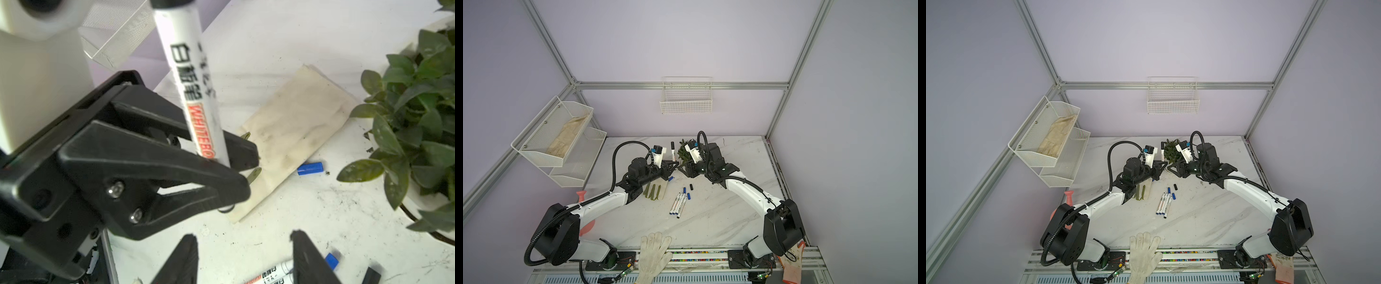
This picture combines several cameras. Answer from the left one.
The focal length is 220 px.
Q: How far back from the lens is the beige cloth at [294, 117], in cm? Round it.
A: 35 cm from the camera.
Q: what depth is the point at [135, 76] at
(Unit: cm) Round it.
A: Approximately 15 cm.
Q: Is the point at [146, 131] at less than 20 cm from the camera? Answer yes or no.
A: Yes
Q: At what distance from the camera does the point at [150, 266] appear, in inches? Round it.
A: 16 in or so.
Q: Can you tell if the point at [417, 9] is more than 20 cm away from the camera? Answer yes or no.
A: Yes
